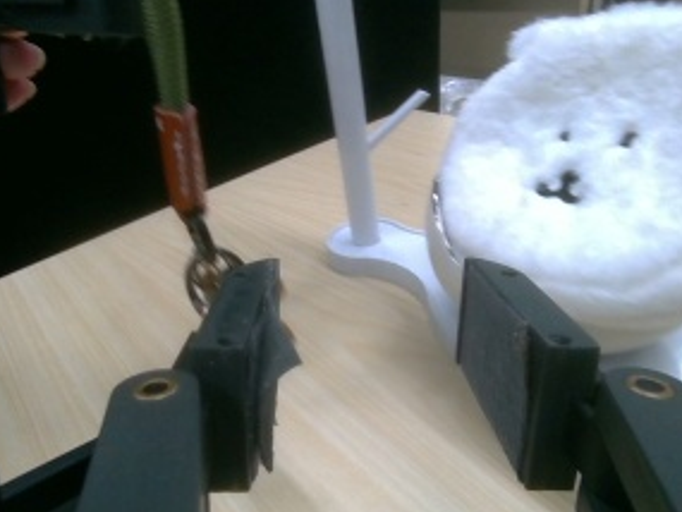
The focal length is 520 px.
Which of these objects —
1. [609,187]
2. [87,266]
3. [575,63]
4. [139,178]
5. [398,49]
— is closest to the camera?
[609,187]

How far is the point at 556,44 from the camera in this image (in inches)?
9.11

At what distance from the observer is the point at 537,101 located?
0.24 meters

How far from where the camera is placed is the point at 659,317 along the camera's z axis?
0.556 feet

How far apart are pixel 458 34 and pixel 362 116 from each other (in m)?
1.77

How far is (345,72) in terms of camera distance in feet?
1.03

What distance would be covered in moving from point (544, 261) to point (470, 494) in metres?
0.10

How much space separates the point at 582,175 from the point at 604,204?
0.02 meters

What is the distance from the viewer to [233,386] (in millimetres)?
70

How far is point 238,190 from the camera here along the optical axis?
523mm

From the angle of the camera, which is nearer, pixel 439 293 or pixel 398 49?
pixel 439 293

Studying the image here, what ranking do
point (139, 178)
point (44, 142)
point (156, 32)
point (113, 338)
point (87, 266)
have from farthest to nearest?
1. point (139, 178)
2. point (44, 142)
3. point (87, 266)
4. point (113, 338)
5. point (156, 32)

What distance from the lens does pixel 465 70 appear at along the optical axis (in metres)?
1.96

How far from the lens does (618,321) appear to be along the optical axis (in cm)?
17.7

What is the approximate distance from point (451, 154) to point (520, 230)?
0.07 metres

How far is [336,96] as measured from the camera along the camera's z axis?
32.1 centimetres

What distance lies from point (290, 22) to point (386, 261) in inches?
30.45

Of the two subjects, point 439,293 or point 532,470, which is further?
point 439,293

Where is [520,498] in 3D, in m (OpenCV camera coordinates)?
(0.073, 0.099, 0.211)

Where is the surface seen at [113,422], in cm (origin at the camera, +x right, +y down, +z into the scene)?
(-2.7, 2.0, 6.0)

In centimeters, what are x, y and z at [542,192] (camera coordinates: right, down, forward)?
(8.3, -2.6, 21.8)

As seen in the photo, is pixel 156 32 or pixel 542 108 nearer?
pixel 156 32
